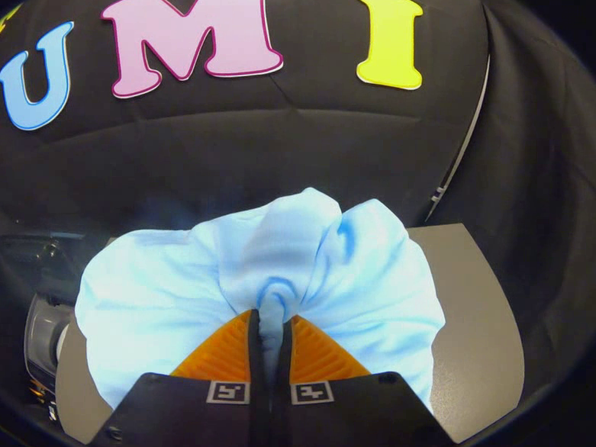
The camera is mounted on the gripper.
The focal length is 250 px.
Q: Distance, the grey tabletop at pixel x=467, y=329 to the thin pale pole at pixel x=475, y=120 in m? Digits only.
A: 0.622
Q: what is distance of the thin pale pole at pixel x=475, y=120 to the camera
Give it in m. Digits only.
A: 0.477
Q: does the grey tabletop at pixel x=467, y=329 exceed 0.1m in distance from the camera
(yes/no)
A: Yes
